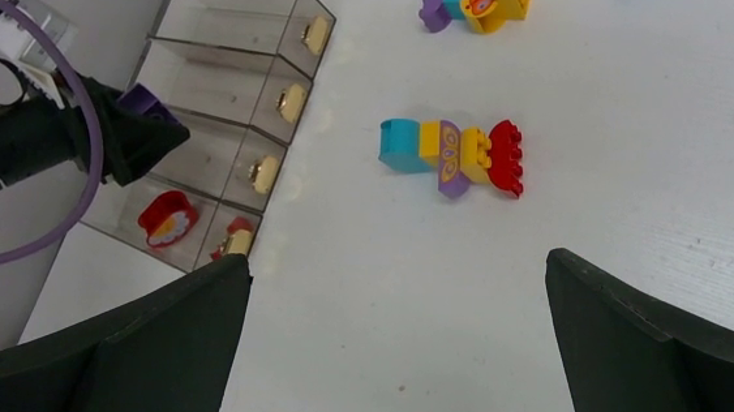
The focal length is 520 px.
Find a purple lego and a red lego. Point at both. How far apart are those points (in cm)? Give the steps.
Purple lego: pixel (436, 18), depth ≈ 50.9 cm
Red lego: pixel (506, 138), depth ≈ 43.5 cm
Gap in the image plane ≈ 13.9 cm
Depth gap = 50.9 - 43.5 = 7.4 cm
Total distance = sqrt(gap in the image plane^2 + depth gap^2) = sqrt(13.9^2 + 7.4^2) = 15.7 cm
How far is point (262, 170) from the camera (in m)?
0.525
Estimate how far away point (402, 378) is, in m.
0.454
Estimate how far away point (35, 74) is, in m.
0.377
